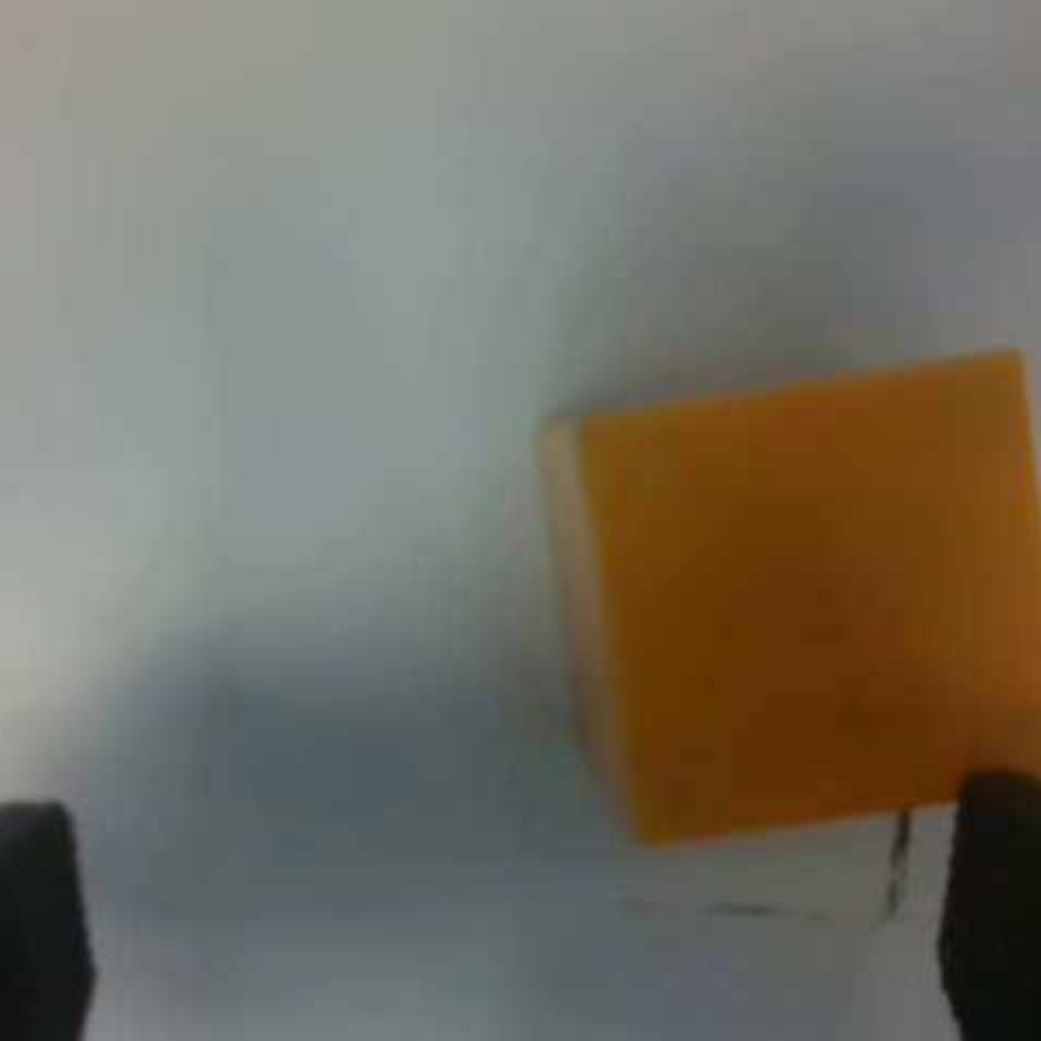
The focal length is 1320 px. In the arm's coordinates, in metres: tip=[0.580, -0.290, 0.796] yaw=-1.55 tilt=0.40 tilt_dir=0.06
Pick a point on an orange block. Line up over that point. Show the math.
Orange block: pixel (807, 580)
Going straight down, the gripper lands at: (472, 774)
Gap right in the picture ≈ 0.029 m
Gap up in the picture ≈ 0.024 m
Picture right, in the arm's axes = (cos(yaw), sin(yaw)) = (cos(-1.55), sin(-1.55)) = (0.021, -1.000)
Picture up, in the arm's axes = (-sin(yaw), cos(yaw)) = (1.000, 0.021)
Move = gap right · picture right + gap up · picture up = 0.029 · (0.021, -1.000) + 0.024 · (1.000, 0.021) = (0.025, -0.028) m
Target = tip + move = (0.580, -0.290) + (0.025, -0.028) = (0.605, -0.318) m
Length of the move = √(0.025² + (-0.028)²) = 0.038 m
Lined up already (within 0.02 m)? 0.038 ≥ 0.02, so no
